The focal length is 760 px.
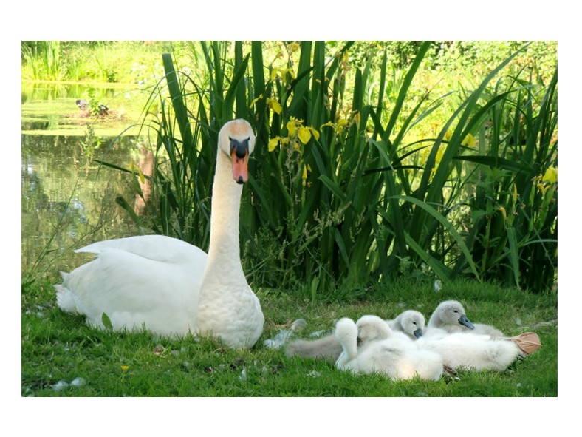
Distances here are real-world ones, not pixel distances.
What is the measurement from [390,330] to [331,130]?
1.82 meters

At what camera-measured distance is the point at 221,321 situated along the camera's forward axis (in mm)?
4022

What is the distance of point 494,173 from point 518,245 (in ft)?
1.75

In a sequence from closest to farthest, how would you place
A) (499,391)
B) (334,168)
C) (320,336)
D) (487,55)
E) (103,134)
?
(499,391)
(320,336)
(334,168)
(103,134)
(487,55)

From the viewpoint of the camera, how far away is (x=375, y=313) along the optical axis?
4923mm

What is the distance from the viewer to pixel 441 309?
4.47 metres

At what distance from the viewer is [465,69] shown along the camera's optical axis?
882cm

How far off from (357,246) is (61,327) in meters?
2.09

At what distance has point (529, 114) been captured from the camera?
18.7 feet

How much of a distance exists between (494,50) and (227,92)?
14.9 feet

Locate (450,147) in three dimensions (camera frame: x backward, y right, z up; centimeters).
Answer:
(-523, 110, 49)

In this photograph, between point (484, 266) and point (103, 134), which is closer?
point (484, 266)

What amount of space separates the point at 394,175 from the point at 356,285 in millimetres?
865

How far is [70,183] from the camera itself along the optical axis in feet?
20.0

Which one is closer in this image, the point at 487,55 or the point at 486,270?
the point at 486,270

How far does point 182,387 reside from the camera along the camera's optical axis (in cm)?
367

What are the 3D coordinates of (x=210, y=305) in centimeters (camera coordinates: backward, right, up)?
(-404, -43, -46)

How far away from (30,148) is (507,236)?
383 centimetres

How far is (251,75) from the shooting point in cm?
618

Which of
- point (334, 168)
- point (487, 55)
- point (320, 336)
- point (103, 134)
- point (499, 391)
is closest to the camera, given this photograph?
point (499, 391)

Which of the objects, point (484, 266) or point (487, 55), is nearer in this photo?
point (484, 266)

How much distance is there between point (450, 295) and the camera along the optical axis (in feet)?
16.9

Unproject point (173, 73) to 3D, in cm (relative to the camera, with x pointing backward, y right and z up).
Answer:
(-531, -83, 102)
